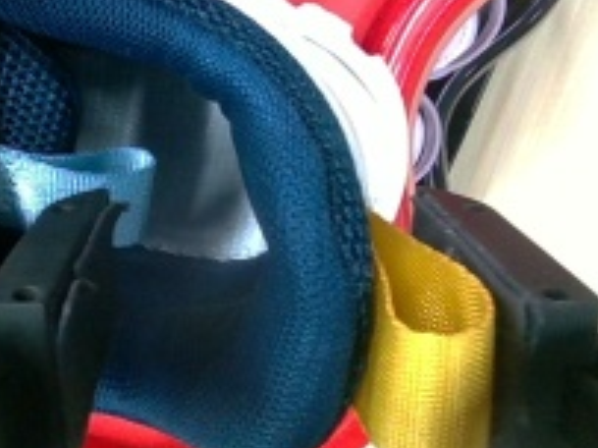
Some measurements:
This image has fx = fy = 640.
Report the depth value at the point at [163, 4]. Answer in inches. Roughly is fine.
About 3 in

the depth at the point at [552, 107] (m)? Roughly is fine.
About 0.46 m

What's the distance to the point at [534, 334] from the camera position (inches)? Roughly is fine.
About 3 in

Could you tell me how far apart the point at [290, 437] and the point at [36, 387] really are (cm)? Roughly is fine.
About 4 cm

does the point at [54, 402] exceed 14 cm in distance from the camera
No

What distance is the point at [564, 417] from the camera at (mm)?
About 78 mm

